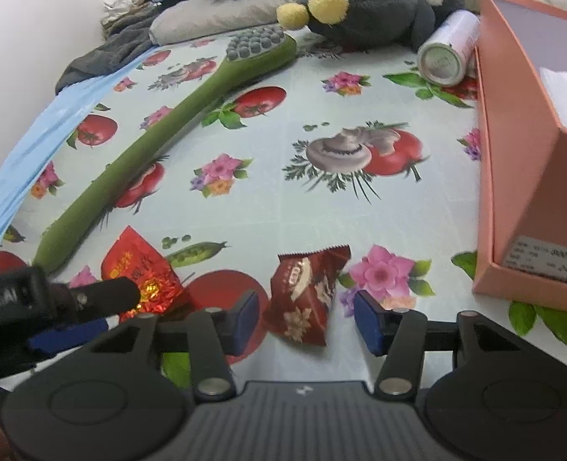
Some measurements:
Can you tell how far pixel (x=427, y=59) is from the camera? No need to be exact. Answer: about 291 mm
At what distance from the camera does pixel (x=280, y=64) appear? No need to be exact. Answer: about 381 mm
I wonder if pixel (x=511, y=26) is further away from the camera than pixel (x=415, y=36). Reply YES or NO. Answer: NO
Depth ordering question: pixel (x=520, y=266) in front of pixel (x=408, y=153) relative to the camera? Reply YES or NO. Answer: YES
